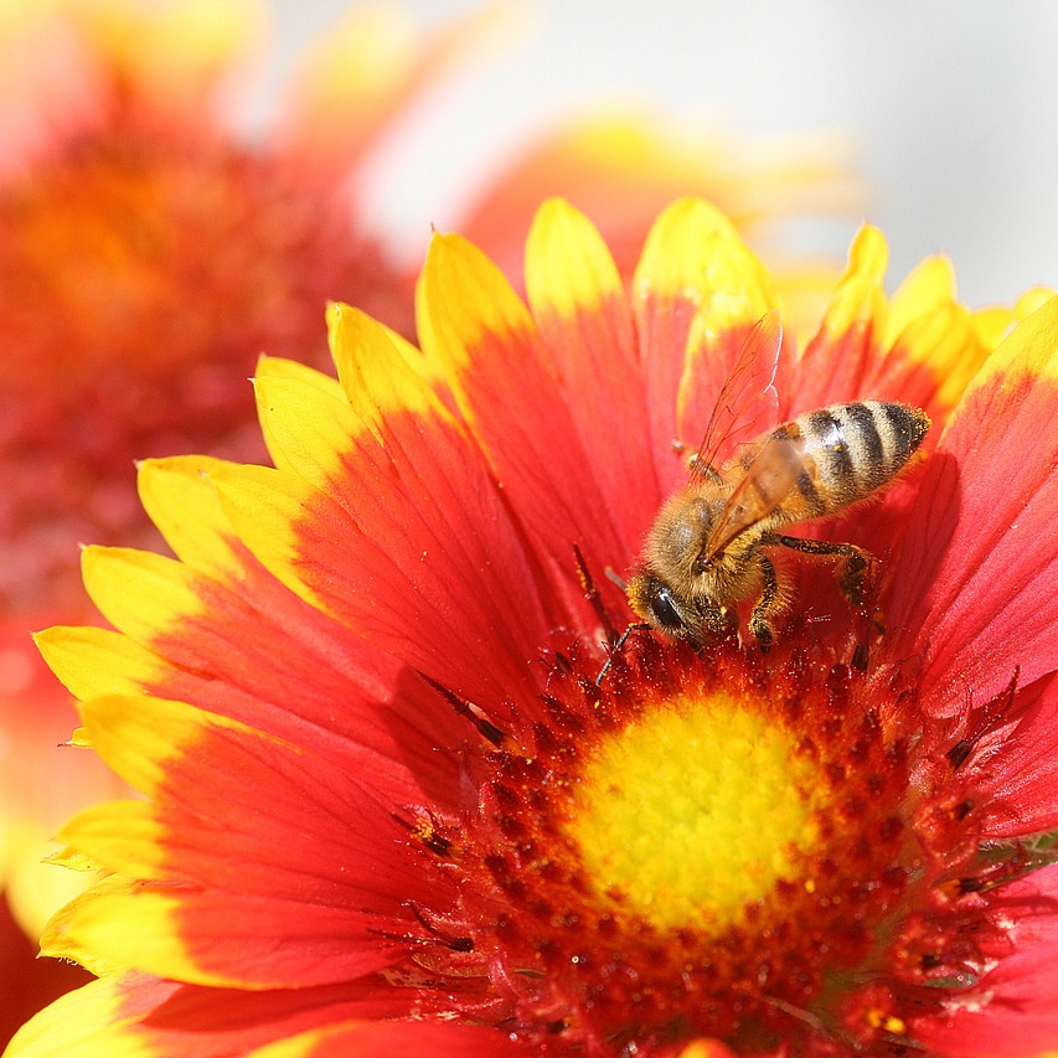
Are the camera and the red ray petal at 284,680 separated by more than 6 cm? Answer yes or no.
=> Yes.
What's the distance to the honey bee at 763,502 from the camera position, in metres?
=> 0.115 m.
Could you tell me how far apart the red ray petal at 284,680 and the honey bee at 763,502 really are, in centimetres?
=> 2.4 cm.
